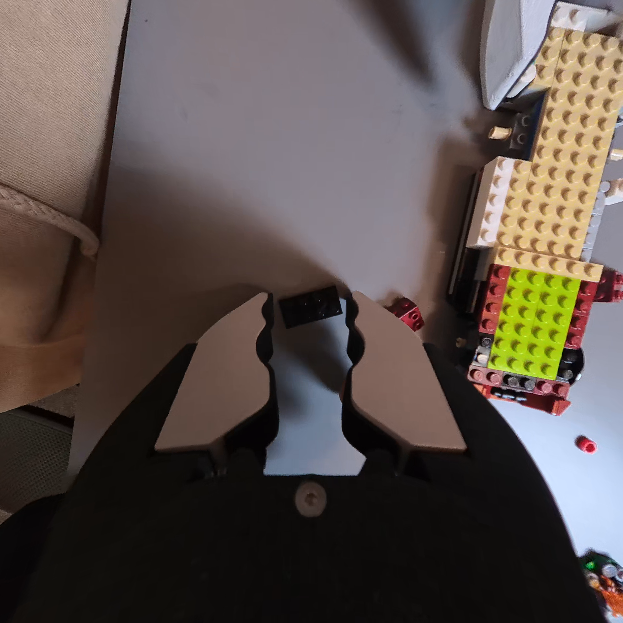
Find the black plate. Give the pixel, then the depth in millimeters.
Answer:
[311, 305], 144 millimeters

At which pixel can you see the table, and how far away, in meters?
(268,132), 0.140 meters

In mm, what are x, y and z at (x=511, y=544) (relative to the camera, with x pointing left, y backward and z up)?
(-35, -47, -41)

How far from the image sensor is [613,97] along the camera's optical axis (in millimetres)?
119

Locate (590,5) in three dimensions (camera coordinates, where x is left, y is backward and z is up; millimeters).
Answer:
(-139, -133, 152)

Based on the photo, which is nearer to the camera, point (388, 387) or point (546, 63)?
point (388, 387)

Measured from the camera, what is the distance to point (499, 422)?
67mm

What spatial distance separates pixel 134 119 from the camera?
0.140 meters

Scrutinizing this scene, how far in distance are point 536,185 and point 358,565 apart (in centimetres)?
15.7

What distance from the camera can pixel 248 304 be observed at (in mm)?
115

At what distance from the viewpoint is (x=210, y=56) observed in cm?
13.7

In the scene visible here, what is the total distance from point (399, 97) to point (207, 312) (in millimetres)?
153

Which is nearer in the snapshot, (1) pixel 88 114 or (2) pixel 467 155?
(1) pixel 88 114

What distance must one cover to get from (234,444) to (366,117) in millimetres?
160

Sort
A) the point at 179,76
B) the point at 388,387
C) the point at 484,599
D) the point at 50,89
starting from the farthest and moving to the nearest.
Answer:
the point at 179,76
the point at 50,89
the point at 388,387
the point at 484,599

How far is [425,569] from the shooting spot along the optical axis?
0.135 feet

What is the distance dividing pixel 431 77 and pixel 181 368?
0.180 m

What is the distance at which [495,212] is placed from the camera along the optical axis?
0.405ft

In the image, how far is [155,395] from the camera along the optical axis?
74 mm
